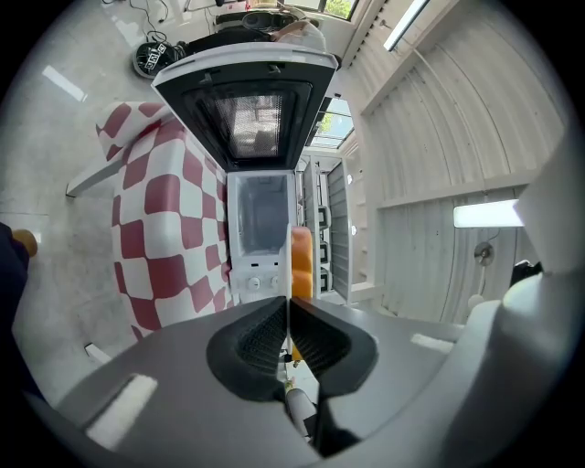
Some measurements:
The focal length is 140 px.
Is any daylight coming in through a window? Yes, it is.
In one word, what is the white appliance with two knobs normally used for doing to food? Heating
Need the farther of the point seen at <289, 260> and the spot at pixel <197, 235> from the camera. The spot at pixel <197, 235>.
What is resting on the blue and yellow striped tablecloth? The tablecloth is actually checkered in dark red and white, not striped in blue and yellow.
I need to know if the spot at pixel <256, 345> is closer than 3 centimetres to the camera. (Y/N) N.
